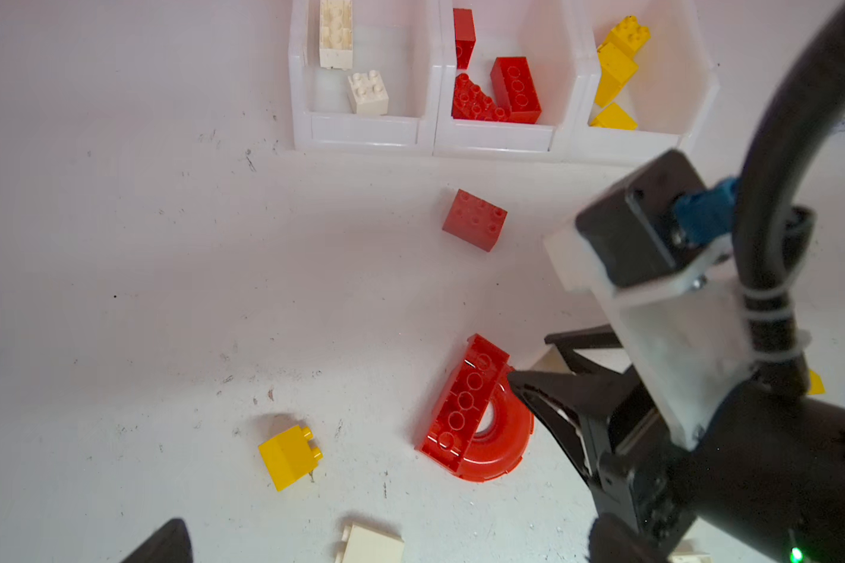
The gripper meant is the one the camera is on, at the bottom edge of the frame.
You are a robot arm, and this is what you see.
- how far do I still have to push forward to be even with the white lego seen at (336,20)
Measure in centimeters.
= 40.6
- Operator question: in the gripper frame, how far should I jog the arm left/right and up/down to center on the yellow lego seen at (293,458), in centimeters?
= left: 6.2, then down: 11.6
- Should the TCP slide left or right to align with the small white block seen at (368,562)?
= left
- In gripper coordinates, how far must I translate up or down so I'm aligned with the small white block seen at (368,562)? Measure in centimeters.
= down: 17.2
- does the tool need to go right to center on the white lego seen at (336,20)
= no
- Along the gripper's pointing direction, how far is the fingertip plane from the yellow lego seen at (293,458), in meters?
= 0.140
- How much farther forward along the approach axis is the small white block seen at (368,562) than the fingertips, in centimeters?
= 10.8
